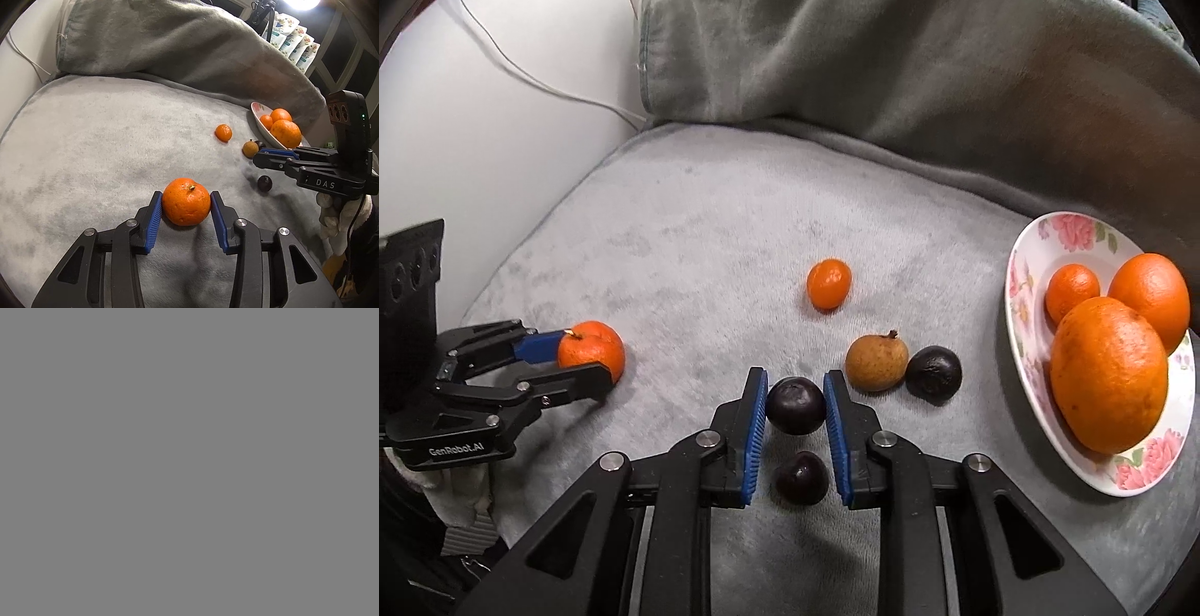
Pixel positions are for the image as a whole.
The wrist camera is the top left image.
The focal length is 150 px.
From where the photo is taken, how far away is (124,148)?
15.2 cm

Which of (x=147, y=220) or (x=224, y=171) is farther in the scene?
(x=224, y=171)

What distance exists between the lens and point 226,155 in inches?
8.01

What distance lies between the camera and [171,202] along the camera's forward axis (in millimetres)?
101

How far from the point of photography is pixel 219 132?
0.21 meters

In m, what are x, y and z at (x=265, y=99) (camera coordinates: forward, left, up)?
(0.345, -0.224, 0.162)

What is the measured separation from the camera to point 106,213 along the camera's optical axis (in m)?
0.10

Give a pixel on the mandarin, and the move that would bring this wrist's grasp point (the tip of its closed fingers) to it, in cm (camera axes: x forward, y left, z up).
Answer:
(186,205), offset (-3.3, 0.0, 0.1)

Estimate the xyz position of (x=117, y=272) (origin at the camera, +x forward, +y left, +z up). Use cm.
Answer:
(4.1, 2.9, -4.8)

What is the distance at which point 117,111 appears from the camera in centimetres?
18.3

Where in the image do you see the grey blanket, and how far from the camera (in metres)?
(95,146), 0.138 metres

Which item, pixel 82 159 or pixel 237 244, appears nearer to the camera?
pixel 237 244

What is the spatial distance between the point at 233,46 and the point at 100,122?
0.948 ft

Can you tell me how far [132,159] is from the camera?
147mm

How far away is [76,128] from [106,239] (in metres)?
0.15

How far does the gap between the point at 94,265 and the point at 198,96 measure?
31.0 cm

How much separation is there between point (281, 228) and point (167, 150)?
0.460 ft

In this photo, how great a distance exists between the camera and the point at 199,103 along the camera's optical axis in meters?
0.27

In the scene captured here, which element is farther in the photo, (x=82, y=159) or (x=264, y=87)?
(x=264, y=87)
